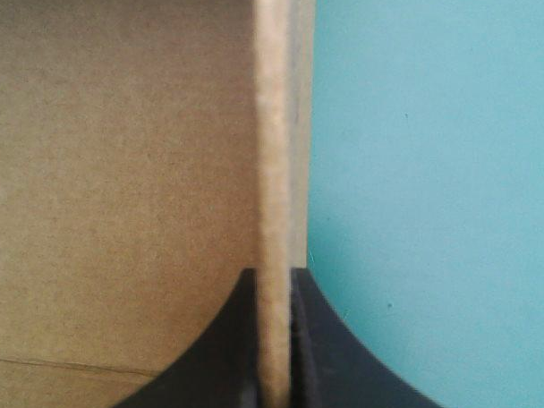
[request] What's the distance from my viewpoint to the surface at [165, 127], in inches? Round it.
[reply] ~6in
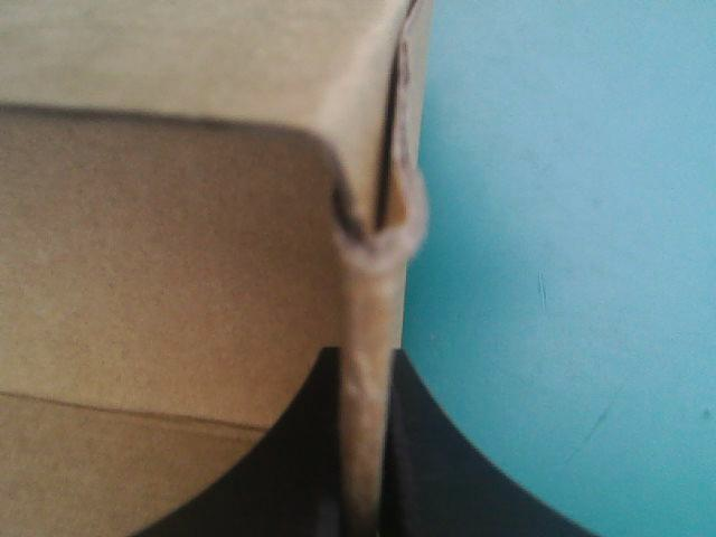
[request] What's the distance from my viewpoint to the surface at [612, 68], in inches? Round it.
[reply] ~8in
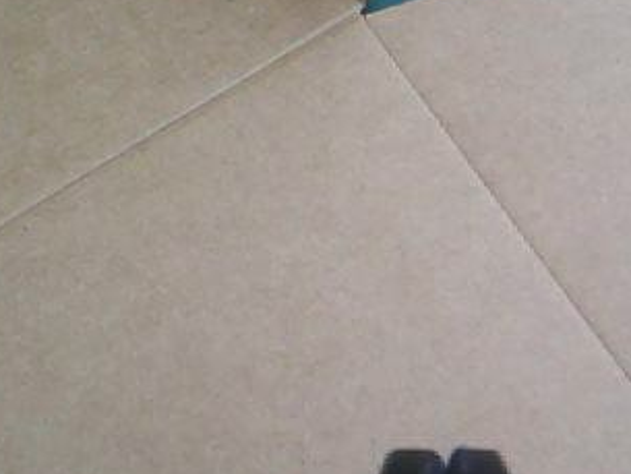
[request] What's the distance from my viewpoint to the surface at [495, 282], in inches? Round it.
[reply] ~11in
